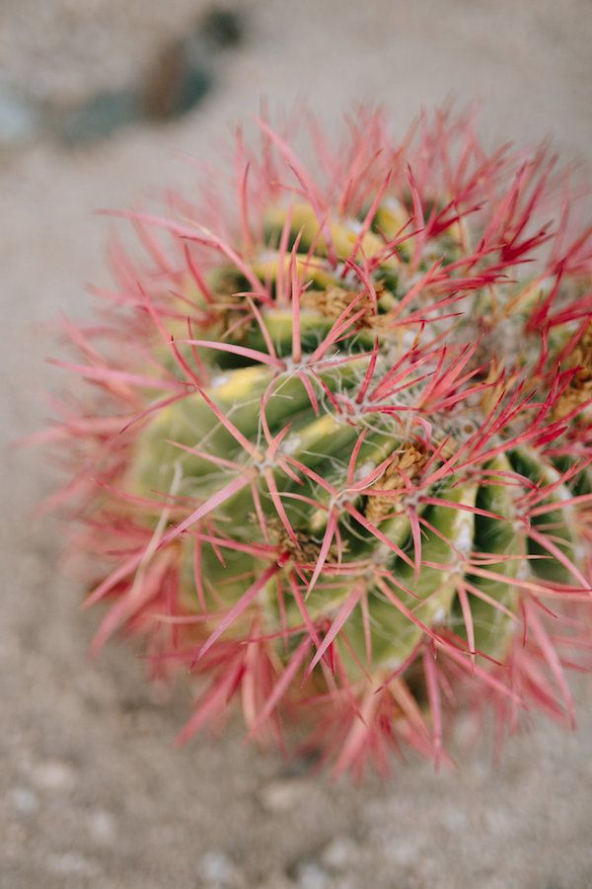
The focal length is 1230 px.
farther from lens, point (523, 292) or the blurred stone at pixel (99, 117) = blurred stone at pixel (99, 117)
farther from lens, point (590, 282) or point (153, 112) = point (153, 112)
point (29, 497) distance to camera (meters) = 0.62
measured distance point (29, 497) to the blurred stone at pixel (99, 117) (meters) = 0.25
